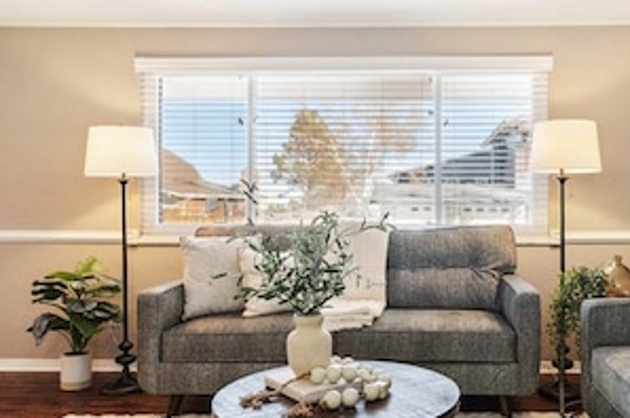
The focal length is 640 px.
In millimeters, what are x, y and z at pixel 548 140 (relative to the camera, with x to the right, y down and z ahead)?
(1330, -389, 3483)

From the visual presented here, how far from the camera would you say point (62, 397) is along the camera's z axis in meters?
3.81

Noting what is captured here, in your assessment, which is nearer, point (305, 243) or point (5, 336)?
point (305, 243)

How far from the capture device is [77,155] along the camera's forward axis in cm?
447

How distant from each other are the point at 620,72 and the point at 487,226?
138 centimetres

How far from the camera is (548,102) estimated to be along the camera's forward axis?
4.00 metres

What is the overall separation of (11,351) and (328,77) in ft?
8.95

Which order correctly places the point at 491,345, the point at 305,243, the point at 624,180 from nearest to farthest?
the point at 305,243 < the point at 491,345 < the point at 624,180

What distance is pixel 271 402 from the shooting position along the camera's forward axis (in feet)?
6.51

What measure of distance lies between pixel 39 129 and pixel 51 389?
1669mm

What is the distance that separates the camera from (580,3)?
12.0ft

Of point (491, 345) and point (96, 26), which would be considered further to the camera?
point (96, 26)

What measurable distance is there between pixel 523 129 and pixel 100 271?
2.87 m

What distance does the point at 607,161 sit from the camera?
394 centimetres

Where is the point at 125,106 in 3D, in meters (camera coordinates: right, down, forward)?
(-1.20, -0.66, 4.44)

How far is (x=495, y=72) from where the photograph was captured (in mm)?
4057

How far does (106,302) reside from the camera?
13.5ft

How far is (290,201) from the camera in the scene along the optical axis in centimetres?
423

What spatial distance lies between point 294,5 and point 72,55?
5.08 ft

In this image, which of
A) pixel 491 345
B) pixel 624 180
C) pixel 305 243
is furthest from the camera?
pixel 624 180

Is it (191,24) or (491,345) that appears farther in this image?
(191,24)

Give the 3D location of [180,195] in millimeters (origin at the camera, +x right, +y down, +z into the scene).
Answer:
(-854, -85, 4416)

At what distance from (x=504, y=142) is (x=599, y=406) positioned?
2030mm
